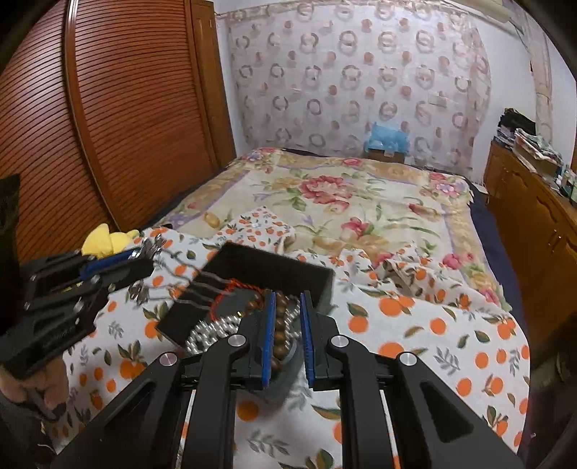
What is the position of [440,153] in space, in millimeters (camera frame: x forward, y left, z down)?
(1431, -1288, -753)

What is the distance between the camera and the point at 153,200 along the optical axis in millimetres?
901

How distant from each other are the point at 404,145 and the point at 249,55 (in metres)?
1.605

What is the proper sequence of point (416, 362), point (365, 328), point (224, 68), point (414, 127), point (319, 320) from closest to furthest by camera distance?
point (416, 362)
point (319, 320)
point (365, 328)
point (414, 127)
point (224, 68)

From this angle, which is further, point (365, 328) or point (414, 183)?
point (414, 183)

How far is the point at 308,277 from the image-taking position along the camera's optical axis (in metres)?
0.217

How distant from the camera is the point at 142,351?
0.206m

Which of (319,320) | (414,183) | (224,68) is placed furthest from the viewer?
(224,68)

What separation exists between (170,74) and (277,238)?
98.0 centimetres

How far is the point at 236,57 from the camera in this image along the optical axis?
150.7cm

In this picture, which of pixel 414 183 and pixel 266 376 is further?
pixel 414 183

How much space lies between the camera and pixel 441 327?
190mm

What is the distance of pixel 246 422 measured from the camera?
150mm

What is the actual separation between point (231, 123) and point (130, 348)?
7.428ft

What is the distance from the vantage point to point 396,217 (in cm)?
79.3

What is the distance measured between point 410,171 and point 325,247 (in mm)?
789

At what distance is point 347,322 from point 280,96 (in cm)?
204.2

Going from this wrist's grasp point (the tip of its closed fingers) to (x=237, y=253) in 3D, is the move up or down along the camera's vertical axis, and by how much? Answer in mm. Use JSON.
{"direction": "up", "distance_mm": 26}

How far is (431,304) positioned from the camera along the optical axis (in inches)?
8.41

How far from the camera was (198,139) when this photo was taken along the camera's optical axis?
1087 mm

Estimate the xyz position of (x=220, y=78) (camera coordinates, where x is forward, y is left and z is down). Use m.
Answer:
(1.613, 0.630, -1.560)

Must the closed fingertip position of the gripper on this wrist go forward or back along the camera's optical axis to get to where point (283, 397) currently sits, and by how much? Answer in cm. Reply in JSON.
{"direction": "forward", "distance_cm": 3.0}

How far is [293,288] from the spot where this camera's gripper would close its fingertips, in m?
0.108

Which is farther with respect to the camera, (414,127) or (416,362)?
(414,127)

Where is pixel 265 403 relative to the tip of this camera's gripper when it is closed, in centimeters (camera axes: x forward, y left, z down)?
(3.5, 2.1, 11.0)

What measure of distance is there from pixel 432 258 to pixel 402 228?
0.569ft

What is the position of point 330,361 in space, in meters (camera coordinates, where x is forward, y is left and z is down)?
(0.072, -0.016, 0.043)
